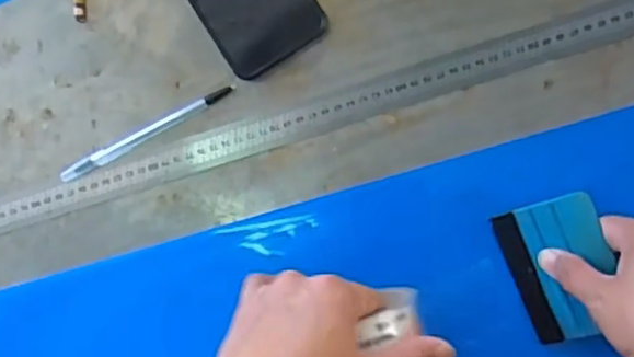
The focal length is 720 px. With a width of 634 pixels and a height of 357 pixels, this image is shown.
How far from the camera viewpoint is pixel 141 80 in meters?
0.549

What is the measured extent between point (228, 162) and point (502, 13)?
232 mm

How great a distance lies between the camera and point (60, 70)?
0.553m

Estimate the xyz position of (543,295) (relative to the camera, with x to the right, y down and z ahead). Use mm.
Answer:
(160, 82, 530)

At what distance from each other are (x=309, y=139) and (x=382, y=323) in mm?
156

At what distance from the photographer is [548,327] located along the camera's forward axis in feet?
1.748

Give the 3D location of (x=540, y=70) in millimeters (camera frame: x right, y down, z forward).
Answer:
(162, -79, 532)

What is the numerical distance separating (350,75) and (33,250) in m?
0.287

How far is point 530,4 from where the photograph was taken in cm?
53.1

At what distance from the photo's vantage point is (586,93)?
527 mm

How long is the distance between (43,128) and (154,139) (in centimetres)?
9.3

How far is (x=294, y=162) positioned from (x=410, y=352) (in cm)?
17.5

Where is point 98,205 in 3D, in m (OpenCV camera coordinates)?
(-0.173, 0.021, 0.555)

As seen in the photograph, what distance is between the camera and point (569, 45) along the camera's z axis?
1.740 feet

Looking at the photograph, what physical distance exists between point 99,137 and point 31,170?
2.40 inches

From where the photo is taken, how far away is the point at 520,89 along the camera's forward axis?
53.2cm

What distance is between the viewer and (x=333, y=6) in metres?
0.534

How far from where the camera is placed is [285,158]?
1.792ft
